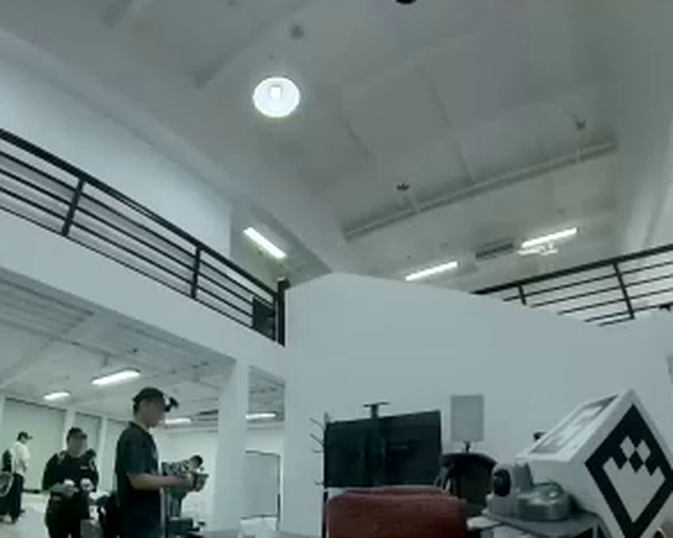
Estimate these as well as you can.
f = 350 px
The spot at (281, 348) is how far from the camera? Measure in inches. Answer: Approximately 180.7 inches
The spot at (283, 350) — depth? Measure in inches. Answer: Approximately 181.1 inches
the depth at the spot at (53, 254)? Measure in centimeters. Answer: Approximately 215.9 centimeters
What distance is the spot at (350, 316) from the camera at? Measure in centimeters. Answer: Approximately 452.3 centimeters
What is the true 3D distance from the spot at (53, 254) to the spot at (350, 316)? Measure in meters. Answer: Approximately 3.406 meters
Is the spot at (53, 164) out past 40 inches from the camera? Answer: Yes
